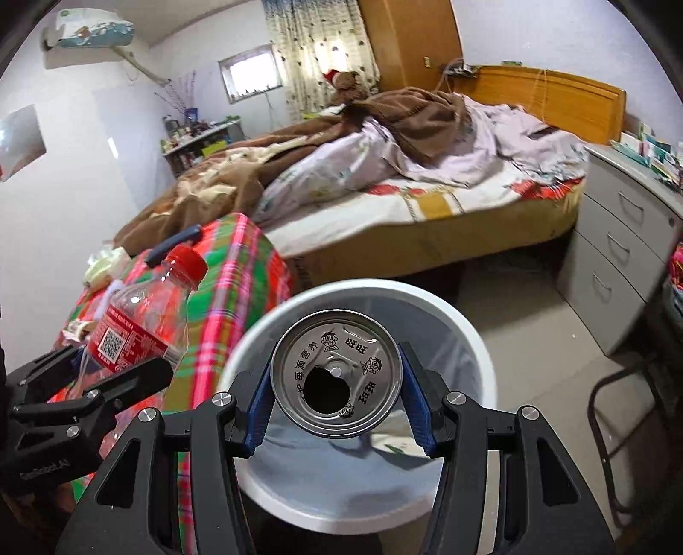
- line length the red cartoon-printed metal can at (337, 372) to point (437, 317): 0.179m
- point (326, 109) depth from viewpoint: 2.093m
